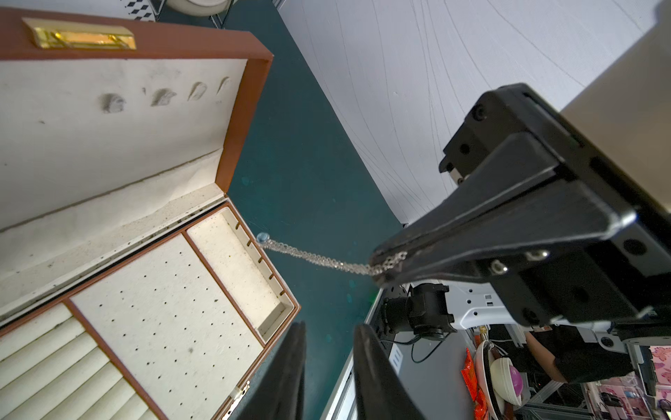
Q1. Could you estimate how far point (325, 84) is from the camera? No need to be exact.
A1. 0.70 m

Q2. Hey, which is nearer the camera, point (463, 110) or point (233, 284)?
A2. point (233, 284)

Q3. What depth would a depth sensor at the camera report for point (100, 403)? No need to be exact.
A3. 0.17 m

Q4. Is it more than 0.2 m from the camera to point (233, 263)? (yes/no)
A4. yes

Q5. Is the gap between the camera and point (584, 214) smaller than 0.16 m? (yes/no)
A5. yes

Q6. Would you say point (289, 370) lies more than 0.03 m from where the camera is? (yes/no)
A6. yes

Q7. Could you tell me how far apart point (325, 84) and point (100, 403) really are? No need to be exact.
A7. 0.72 m

